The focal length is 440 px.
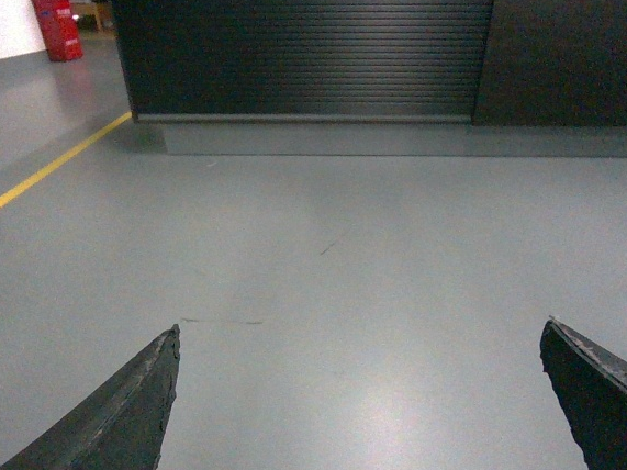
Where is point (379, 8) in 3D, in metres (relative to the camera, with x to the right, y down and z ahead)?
(0.227, -0.784, 1.527)

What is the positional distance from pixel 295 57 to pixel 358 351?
115.1cm

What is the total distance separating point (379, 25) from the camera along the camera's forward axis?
1.548 metres

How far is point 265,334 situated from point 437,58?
3.943ft

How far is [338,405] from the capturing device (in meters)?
0.788

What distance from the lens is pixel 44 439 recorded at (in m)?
0.068

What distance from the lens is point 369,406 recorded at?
0.786 metres

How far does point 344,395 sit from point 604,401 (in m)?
0.775

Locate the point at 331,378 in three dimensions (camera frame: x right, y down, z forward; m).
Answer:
(0.033, 0.273, 0.834)

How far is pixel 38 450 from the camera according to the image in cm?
6.6

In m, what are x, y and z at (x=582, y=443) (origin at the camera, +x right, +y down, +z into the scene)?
(0.051, 0.040, 0.083)

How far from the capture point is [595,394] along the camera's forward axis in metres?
0.079

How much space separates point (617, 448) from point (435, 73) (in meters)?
1.703

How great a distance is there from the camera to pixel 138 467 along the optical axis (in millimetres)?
81

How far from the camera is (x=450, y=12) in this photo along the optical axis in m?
1.538

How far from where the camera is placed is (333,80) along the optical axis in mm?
1619

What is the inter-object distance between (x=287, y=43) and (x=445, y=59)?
22.48 inches

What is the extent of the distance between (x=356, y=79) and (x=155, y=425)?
1.658 m
